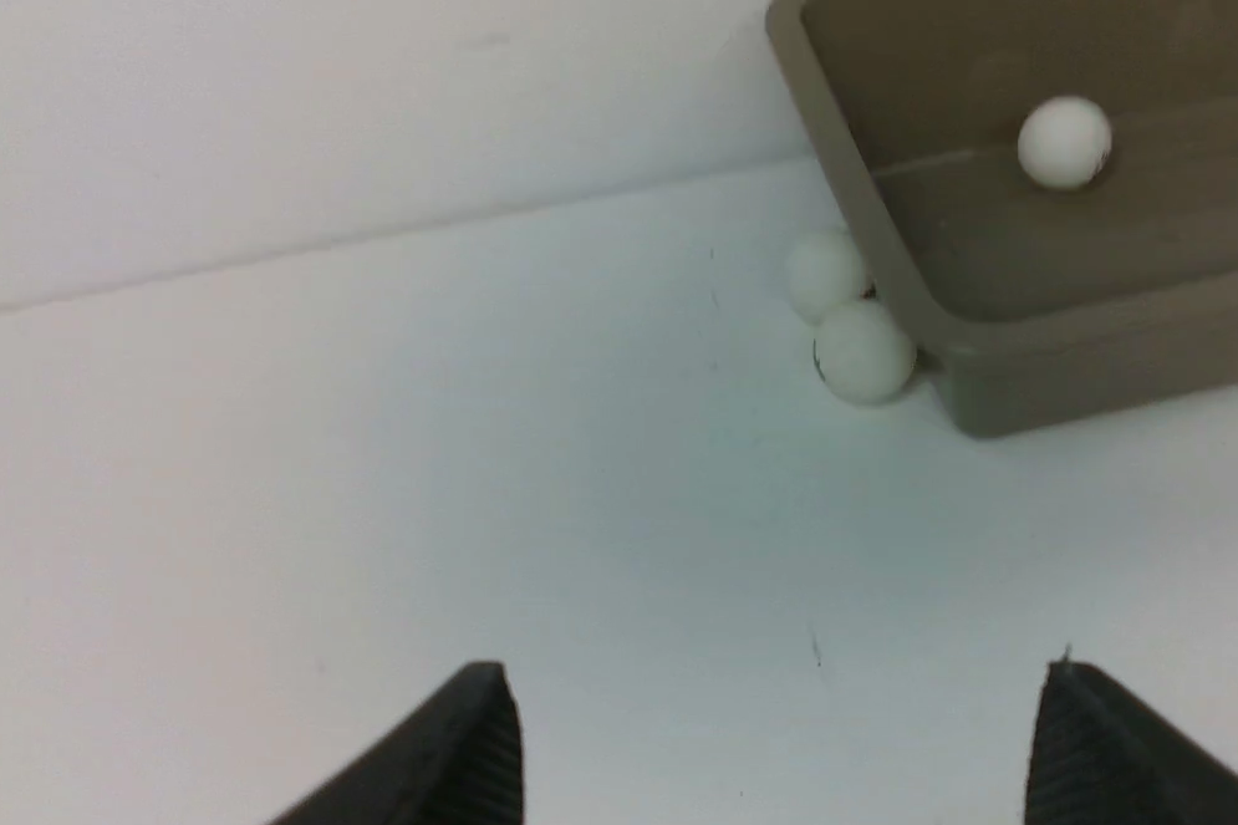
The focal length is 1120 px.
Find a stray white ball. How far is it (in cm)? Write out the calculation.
Position in the image: (1066, 135)
Endpoints: (1018, 143), (1111, 143)
Apparent span = 1111 − 1018 = 93 px
True span ≈ 3.9 cm
Depth = focal length × true span / apparent span = 1120 × 3.9 / 93 = 47.0 cm
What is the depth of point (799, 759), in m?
0.348
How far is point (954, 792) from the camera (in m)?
0.340
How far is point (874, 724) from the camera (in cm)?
35.4
